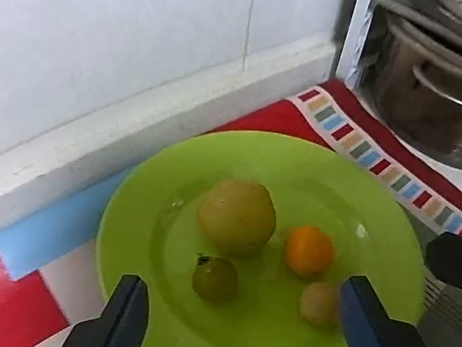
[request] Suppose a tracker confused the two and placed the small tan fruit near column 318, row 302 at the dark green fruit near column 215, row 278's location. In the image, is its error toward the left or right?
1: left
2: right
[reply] 1
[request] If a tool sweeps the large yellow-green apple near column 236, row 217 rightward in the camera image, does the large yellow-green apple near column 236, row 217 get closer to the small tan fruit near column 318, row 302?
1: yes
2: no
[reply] 1
